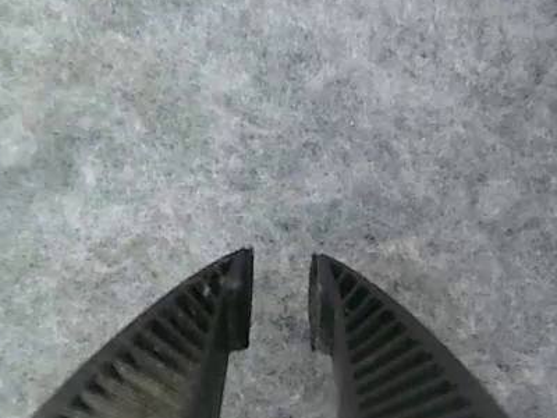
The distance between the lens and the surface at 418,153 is 6 inches.
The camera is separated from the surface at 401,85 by 6 inches.
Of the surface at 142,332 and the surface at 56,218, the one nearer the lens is the surface at 142,332.
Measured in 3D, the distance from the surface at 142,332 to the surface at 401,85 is 3 inches.
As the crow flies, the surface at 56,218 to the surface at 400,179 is 3 inches.
